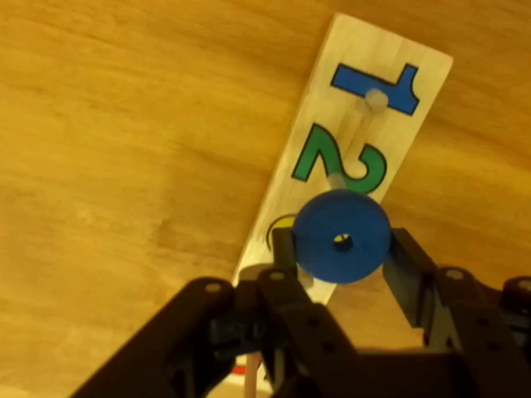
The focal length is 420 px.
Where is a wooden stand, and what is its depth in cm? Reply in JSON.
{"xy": [360, 43], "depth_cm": 17.9}
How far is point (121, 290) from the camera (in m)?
0.245
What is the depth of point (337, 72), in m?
0.184
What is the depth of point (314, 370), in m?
0.080
